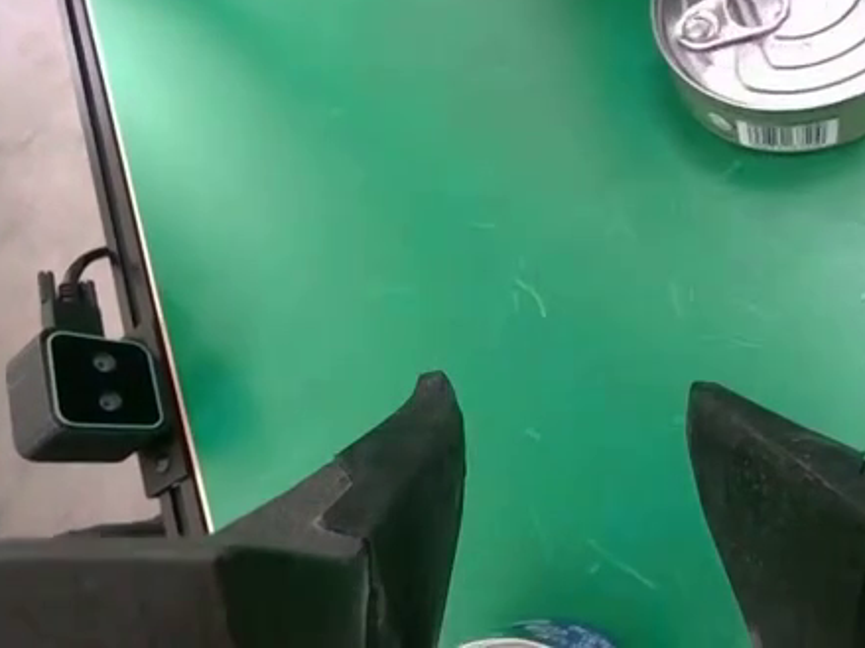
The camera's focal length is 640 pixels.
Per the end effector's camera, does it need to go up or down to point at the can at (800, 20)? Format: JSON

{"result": "up"}

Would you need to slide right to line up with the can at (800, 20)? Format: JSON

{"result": true}

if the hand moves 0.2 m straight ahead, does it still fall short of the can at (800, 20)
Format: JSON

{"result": false}

